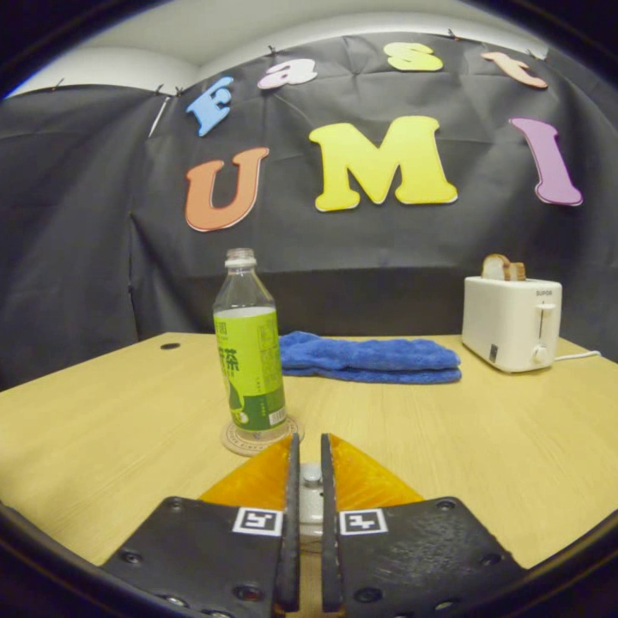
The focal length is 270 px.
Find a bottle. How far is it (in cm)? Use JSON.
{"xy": [245, 310], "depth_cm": 24.1}
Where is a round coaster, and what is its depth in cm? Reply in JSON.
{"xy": [245, 447], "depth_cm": 23.9}
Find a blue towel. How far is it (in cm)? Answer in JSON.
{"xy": [397, 361], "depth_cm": 41.5}
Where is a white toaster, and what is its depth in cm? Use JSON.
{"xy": [511, 307], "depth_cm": 34.5}
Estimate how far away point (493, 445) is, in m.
0.202
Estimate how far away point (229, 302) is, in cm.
24.3
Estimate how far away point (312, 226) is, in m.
0.666
